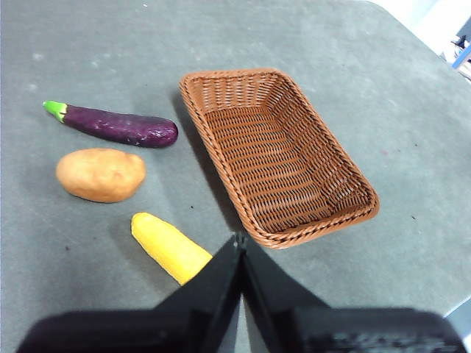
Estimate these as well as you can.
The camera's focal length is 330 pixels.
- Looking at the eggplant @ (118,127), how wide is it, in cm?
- roughly 3.8 cm
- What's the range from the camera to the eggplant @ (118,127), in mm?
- roughly 436 mm
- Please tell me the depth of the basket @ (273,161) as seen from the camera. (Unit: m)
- roughly 0.510 m
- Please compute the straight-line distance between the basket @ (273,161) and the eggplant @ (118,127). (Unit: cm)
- roughly 22.6 cm
